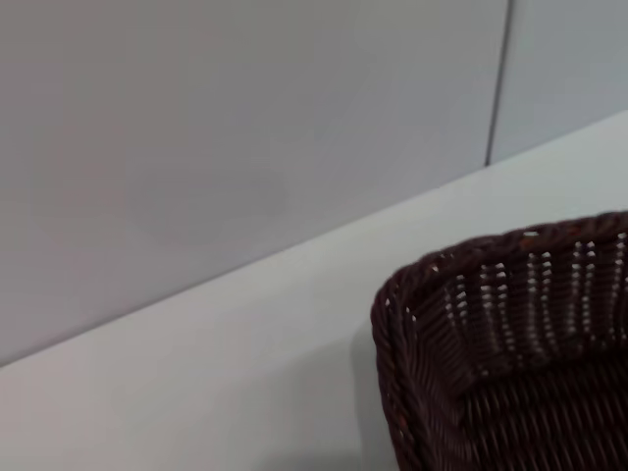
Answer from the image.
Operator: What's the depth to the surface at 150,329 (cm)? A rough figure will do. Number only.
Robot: 46
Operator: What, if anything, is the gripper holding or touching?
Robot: No gripper is visible in the photo, and nothing is seen being held or touched.
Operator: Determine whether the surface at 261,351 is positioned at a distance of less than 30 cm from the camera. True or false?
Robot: False.
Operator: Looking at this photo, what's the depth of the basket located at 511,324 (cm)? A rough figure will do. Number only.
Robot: 39
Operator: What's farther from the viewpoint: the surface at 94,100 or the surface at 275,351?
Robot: surface at 275,351
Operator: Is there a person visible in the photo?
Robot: No, there is no person visible in the photo.
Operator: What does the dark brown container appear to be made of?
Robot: Woven wicker or rattan-like strands
